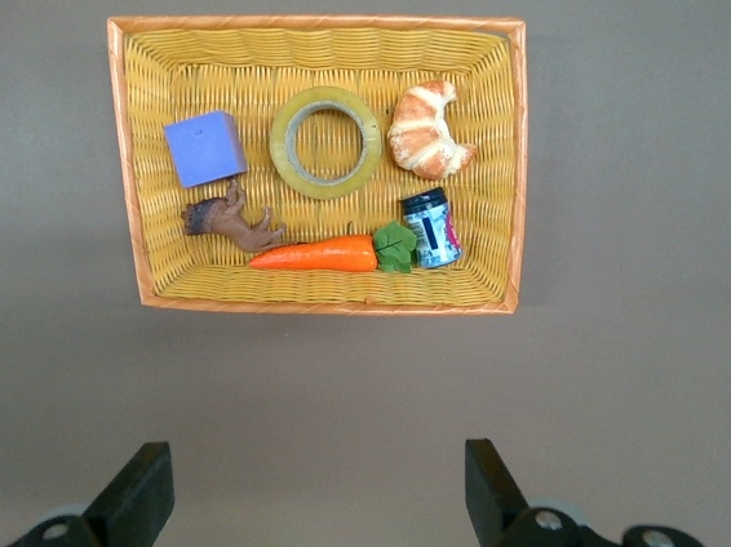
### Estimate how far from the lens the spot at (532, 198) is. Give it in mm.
552 millimetres.

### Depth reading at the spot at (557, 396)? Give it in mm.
I'd estimate 599 millimetres.

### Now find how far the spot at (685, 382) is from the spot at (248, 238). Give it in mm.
roughly 535 millimetres

